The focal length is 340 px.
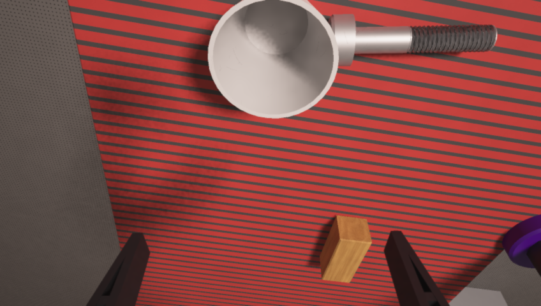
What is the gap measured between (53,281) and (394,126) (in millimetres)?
2145

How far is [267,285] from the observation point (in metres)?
0.52

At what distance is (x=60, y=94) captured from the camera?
1.09 metres

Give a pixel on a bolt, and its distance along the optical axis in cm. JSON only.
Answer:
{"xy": [407, 38], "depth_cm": 24.6}

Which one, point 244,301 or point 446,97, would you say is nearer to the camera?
point 446,97

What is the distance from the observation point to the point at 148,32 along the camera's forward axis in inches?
10.97

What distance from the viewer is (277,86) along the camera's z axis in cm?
25.3

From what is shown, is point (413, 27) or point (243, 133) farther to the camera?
point (243, 133)

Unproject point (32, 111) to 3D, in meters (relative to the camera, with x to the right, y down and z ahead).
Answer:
(-0.808, -0.142, 1.136)

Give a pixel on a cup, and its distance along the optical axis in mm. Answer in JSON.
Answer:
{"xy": [273, 57], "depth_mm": 280}

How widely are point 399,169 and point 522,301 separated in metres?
2.01

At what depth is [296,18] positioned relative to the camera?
0.26 metres

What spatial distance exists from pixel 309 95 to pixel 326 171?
6.08 inches

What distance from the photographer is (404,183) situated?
1.230 ft

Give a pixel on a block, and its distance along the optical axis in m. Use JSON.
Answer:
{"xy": [344, 248], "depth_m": 0.395}

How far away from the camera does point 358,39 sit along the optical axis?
248mm

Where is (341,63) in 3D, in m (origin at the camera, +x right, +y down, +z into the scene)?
(0.054, -0.068, 0.253)

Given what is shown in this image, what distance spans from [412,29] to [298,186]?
0.664 ft

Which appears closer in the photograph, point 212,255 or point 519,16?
point 519,16

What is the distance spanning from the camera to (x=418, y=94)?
0.999 feet
